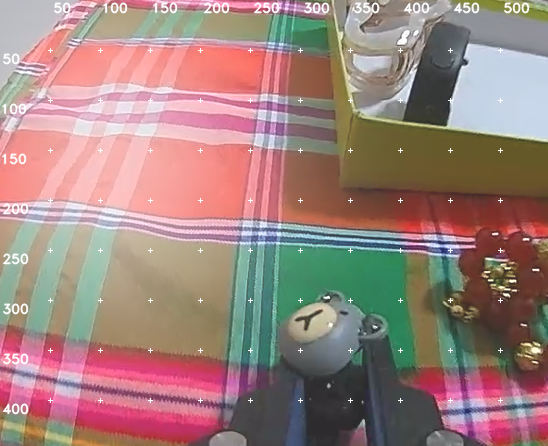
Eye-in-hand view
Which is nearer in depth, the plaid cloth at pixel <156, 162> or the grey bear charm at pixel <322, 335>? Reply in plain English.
Between the plaid cloth at pixel <156, 162> and the grey bear charm at pixel <322, 335>, the one that comes first in depth is the grey bear charm.
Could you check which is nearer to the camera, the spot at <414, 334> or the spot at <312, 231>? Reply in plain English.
Of the spot at <414, 334> and the spot at <312, 231>, the one in front from the camera's view is the spot at <414, 334>.
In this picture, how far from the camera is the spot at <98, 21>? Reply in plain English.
The depth of the spot at <98, 21> is 27.4cm.
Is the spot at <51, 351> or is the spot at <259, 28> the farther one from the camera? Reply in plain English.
Seen from the camera, of the spot at <51, 351> and the spot at <259, 28> the further one is the spot at <259, 28>.
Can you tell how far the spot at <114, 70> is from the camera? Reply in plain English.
In this image, the depth of the spot at <114, 70> is roughly 23.2cm.
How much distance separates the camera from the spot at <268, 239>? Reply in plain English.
The depth of the spot at <268, 239> is 16.3cm.
